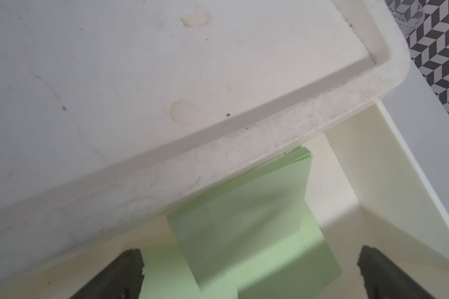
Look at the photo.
**sideways + vertical offset from gripper axis to the green sticky note at pixel x=280, y=278
a. left 33 millimetres, up 86 millimetres b. left 33 millimetres, down 86 millimetres c. right 33 millimetres, up 86 millimetres d. right 33 millimetres, down 86 millimetres**
d

**Depth of the green sticky note at pixel x=280, y=278 from the viewer?
a. 169 millimetres b. 61 millimetres c. 101 millimetres d. 280 millimetres**
a

